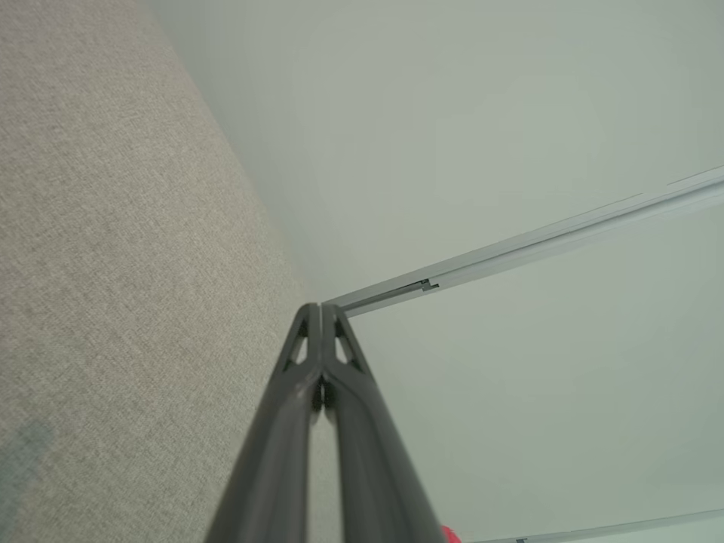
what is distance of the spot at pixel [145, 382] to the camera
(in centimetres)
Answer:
Estimated at 17.7cm.
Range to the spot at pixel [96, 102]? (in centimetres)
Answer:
That's 20.2cm.
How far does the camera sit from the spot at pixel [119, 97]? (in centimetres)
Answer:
22.2cm from the camera.
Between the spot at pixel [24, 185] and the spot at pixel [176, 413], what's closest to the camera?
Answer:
That's the spot at pixel [24, 185].
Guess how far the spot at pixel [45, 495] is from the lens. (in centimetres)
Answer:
Around 12.3cm.
